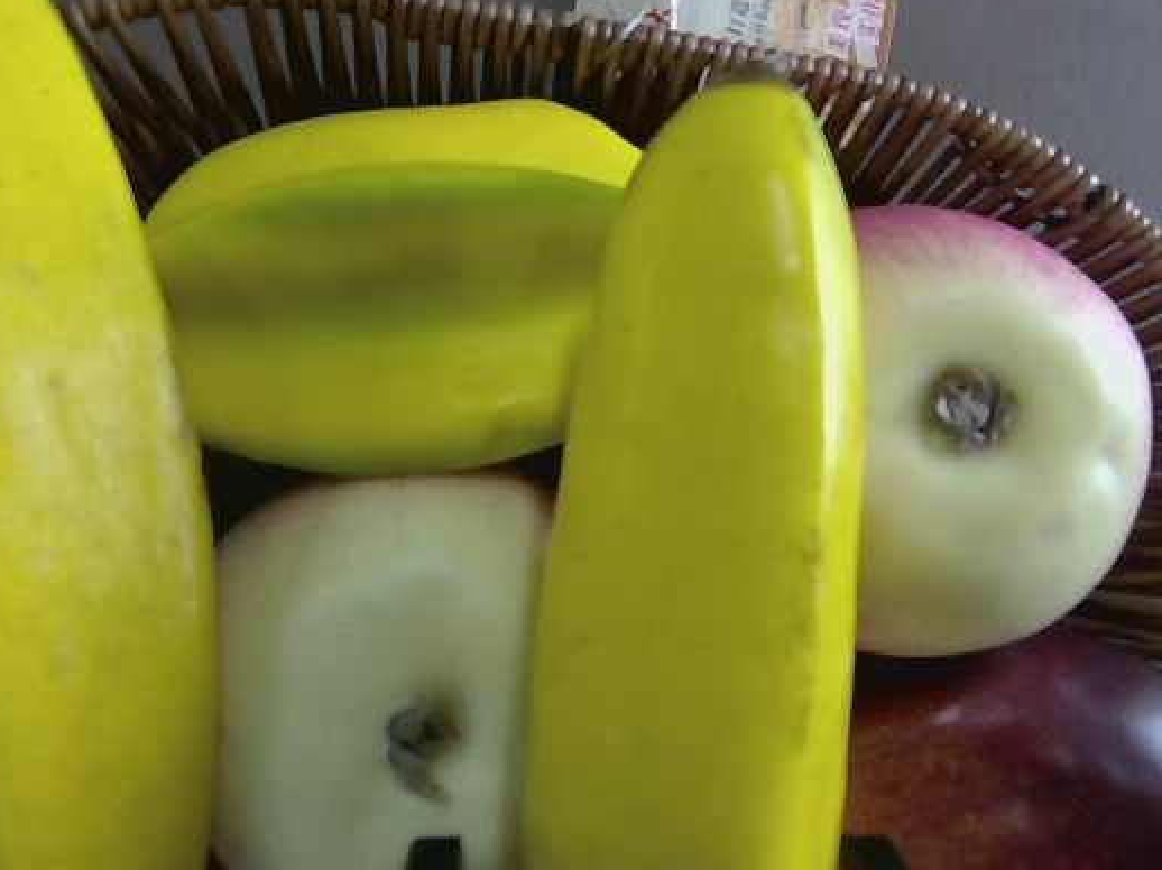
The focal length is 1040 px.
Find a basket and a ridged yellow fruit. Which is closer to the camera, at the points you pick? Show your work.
Basket: at (205, 61), depth ≈ 19.6 cm
Ridged yellow fruit: at (694, 655), depth ≈ 12.3 cm
Compare the depths: 12.3 < 19.6
Answer: ridged yellow fruit
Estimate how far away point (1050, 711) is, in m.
0.18
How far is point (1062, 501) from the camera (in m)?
0.16
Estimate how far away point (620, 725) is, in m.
0.12
